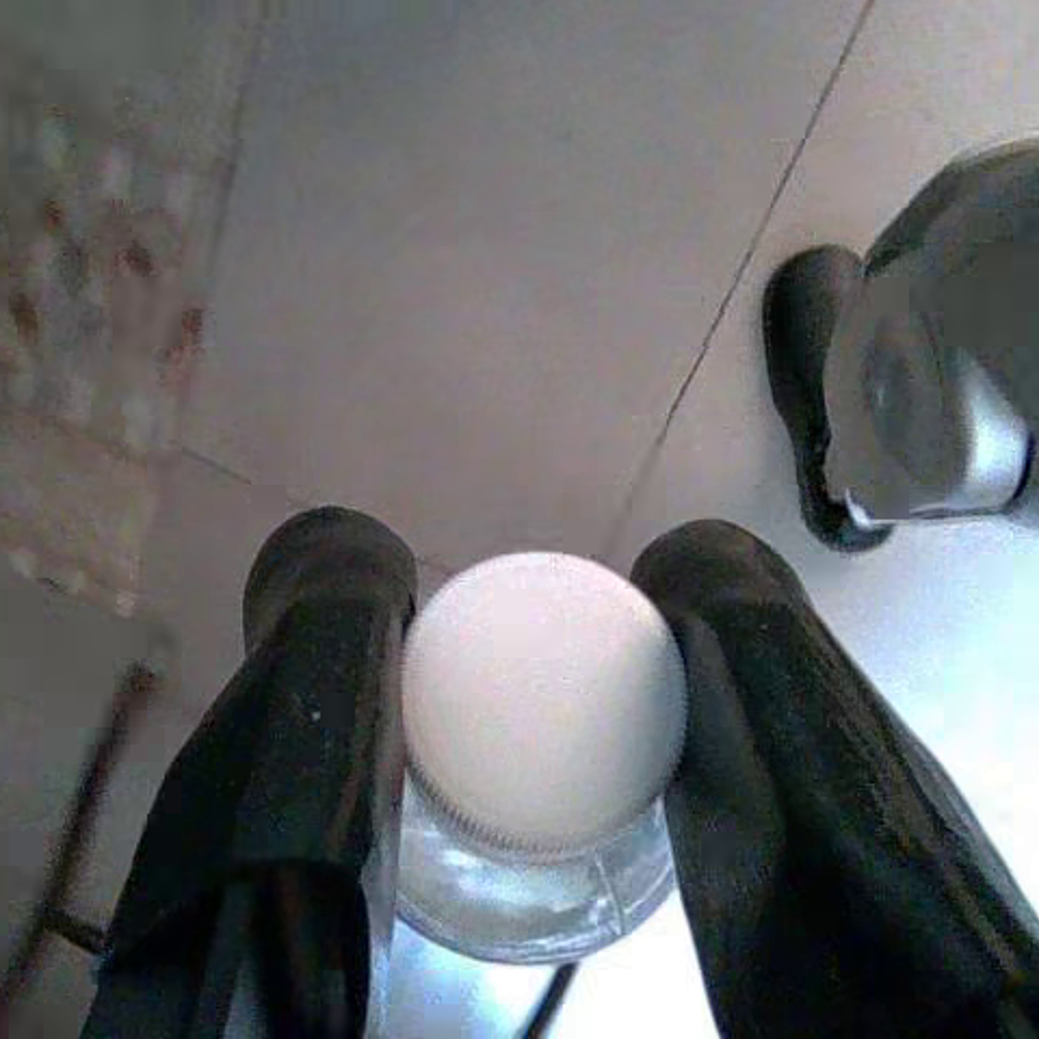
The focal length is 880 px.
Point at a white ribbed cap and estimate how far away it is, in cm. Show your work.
Location: (542, 676)
Edges: (544, 555), (544, 851)
Apparent size = 851 - 555 = 296 px
Physical size ≈ 2.8 cm
Depth = focal length × physical size / apparent size = 880 × 2.8 / 296 = 8.3 cm
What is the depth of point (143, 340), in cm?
67.3
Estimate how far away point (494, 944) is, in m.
0.092
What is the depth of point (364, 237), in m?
0.610
